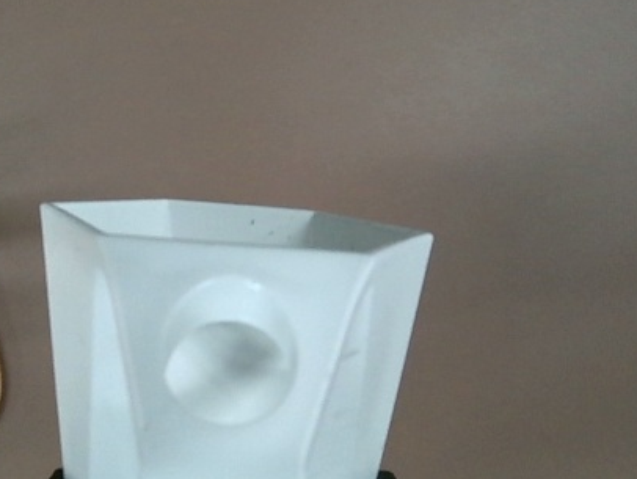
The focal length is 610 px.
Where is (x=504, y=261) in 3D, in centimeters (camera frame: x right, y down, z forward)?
(15.4, 2.0, 52.5)

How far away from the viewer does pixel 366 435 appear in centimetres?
12.0

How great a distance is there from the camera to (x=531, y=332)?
0.54 m

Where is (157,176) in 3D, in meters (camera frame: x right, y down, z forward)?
(-0.123, -0.048, 0.461)

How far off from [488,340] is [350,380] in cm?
44.6

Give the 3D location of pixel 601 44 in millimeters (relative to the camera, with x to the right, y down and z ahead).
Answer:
(226, -155, 524)

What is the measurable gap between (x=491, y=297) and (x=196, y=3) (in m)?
0.33

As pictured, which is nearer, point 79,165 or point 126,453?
point 126,453

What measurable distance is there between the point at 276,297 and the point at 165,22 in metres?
0.41

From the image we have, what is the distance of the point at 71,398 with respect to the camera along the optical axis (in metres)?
0.11

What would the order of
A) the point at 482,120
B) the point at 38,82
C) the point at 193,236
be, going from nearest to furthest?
the point at 193,236
the point at 38,82
the point at 482,120

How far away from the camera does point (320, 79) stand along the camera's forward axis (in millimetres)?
481

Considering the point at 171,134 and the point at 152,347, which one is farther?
the point at 171,134

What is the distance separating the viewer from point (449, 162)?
0.51 meters

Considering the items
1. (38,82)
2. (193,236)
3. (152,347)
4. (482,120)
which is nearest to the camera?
(152,347)

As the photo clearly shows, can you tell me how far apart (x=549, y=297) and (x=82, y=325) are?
496 mm

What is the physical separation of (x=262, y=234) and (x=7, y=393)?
1.214 feet

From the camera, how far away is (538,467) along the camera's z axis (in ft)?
1.80

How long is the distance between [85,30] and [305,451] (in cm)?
42.2

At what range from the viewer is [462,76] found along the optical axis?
1.650 ft

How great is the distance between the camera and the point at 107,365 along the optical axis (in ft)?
0.33

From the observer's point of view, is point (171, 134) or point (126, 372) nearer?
point (126, 372)

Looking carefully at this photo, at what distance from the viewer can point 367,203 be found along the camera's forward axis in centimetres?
49.7
